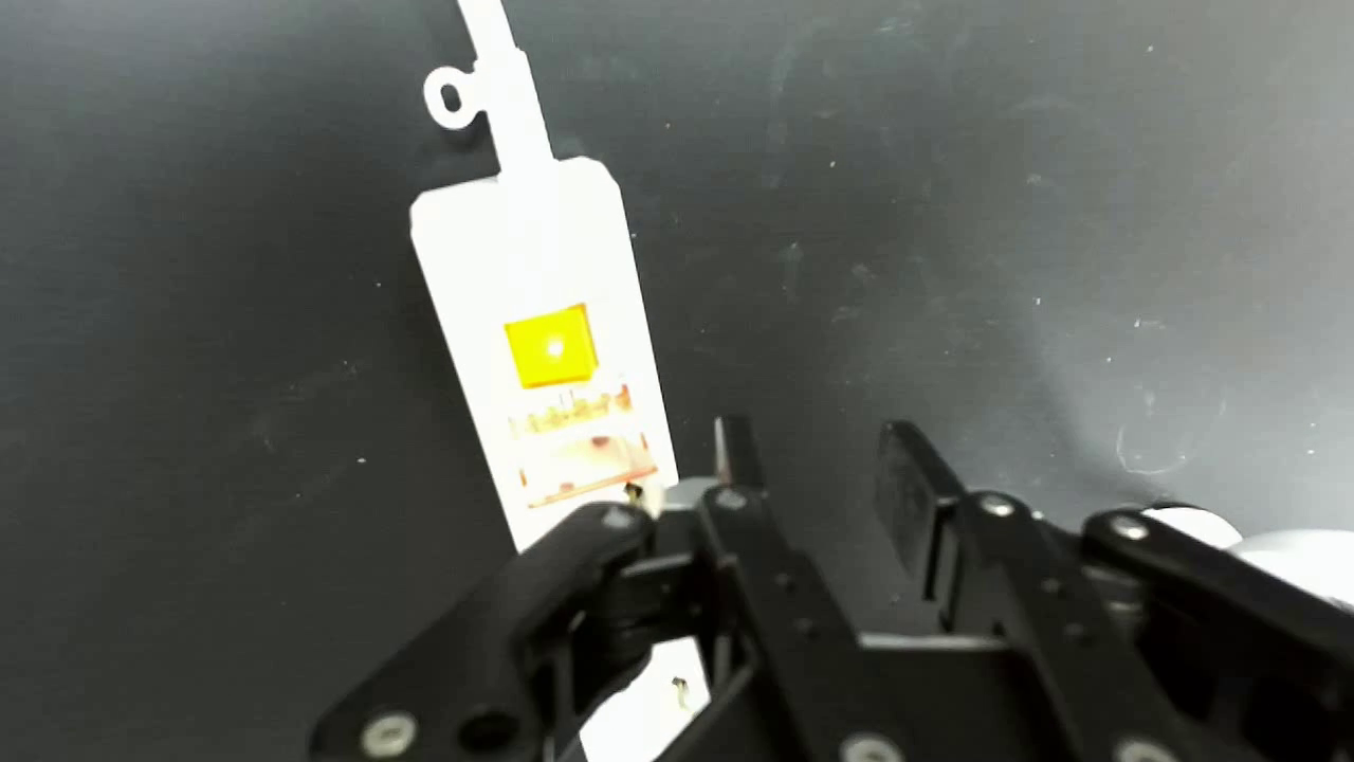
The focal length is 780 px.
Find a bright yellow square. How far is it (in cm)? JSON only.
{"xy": [552, 337], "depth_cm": 18.8}
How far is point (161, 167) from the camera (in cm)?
19.0
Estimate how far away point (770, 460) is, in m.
0.275
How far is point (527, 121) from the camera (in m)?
0.205
